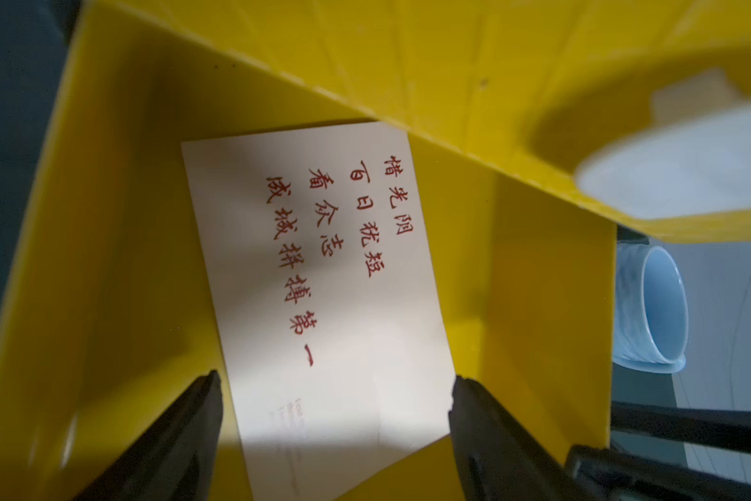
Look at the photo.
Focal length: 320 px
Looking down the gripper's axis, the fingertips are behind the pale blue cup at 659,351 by 13.0 cm.
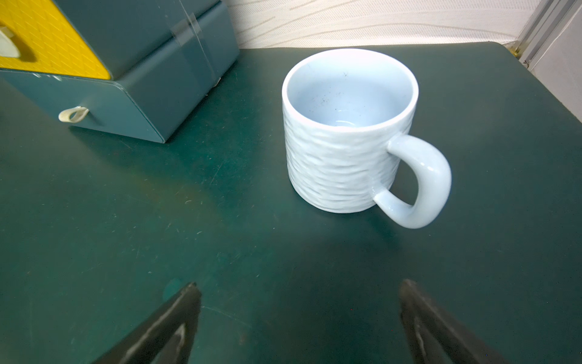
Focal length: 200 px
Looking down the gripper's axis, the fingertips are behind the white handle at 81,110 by 18.3 cm.
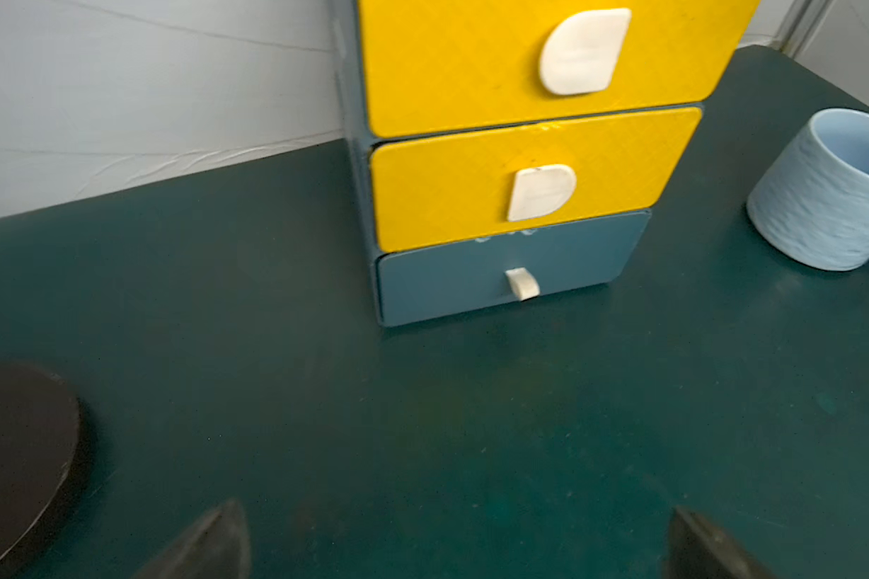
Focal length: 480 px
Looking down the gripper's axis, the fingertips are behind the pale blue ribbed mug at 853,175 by 27.1 cm.
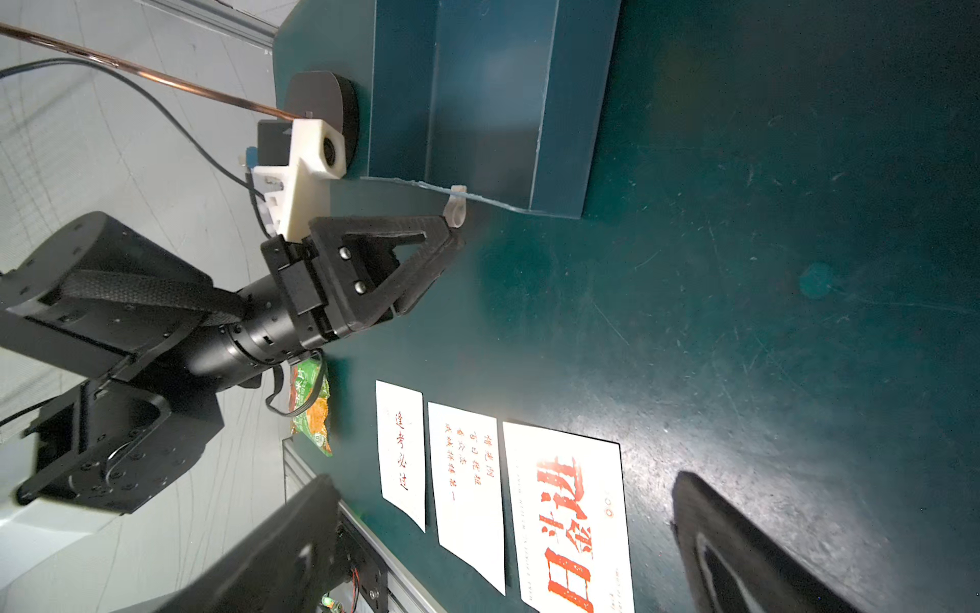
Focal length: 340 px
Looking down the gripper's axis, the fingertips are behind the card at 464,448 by 17.1 cm.
